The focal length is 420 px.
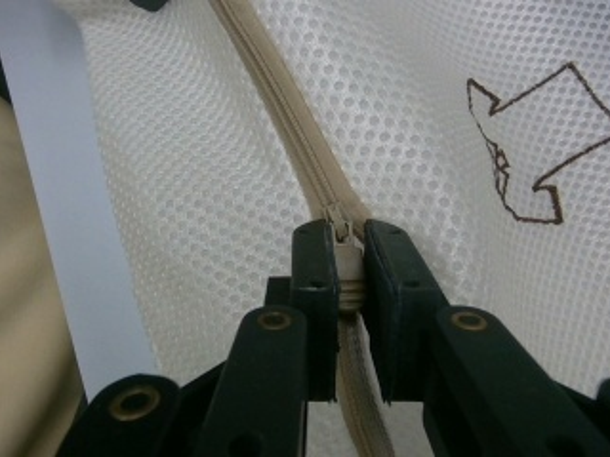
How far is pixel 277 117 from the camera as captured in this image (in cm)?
12.1

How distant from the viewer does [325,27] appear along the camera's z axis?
0.130 metres

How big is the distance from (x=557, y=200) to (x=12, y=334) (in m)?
0.241

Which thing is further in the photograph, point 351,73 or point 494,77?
point 494,77

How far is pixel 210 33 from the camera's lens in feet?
0.485

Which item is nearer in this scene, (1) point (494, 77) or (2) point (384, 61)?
(2) point (384, 61)

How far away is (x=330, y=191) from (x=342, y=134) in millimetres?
18

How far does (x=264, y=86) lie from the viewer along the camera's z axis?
0.131 metres

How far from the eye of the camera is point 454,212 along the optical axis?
11.7 centimetres

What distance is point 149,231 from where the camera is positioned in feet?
0.466

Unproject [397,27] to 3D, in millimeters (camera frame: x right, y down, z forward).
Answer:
(32, -70, 143)

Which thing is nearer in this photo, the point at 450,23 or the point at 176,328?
the point at 176,328

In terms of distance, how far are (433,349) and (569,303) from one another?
10.8 cm

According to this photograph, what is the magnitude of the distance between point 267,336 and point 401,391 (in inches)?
1.16

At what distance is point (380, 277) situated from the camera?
3.22 inches

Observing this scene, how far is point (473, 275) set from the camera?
11.0 centimetres

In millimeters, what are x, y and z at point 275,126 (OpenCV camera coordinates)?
(-8, -30, 120)

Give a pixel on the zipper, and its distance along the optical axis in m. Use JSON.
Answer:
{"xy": [288, 115], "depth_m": 0.116}
